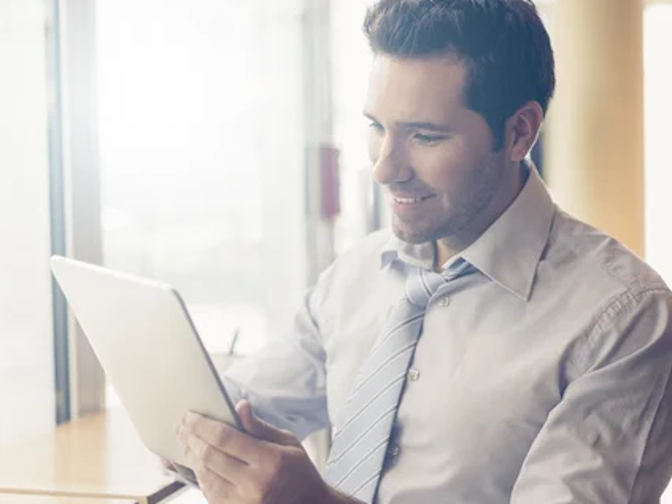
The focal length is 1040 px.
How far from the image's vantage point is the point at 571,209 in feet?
21.3

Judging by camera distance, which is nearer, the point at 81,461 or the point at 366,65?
the point at 81,461

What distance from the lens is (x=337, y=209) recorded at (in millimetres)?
3831

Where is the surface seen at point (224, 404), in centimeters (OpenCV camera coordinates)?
(-13, 17, 117)

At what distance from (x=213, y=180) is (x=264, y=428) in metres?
2.28

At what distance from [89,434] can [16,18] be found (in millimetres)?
899

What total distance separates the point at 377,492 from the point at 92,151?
1.13 meters

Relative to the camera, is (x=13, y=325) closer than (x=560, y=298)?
No

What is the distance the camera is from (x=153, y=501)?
5.33 ft

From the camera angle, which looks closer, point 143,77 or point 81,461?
point 81,461

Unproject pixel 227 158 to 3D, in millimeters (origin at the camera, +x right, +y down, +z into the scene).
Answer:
(-365, -317, 3513)

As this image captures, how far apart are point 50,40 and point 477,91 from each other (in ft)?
3.71

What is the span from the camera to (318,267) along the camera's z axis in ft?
12.6

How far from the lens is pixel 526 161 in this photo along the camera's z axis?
5.52 feet

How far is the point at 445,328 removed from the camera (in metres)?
1.59

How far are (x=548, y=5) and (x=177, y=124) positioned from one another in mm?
5709

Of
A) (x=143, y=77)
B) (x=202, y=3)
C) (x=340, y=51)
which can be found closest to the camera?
(x=143, y=77)

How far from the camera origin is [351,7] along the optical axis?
4.54 metres

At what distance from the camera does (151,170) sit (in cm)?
292

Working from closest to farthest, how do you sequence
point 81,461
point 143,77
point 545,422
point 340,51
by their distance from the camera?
point 545,422 < point 81,461 < point 143,77 < point 340,51

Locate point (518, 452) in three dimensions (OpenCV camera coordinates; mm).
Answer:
(261, 286, 1473)

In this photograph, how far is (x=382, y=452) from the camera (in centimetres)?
156

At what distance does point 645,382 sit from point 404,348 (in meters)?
0.38
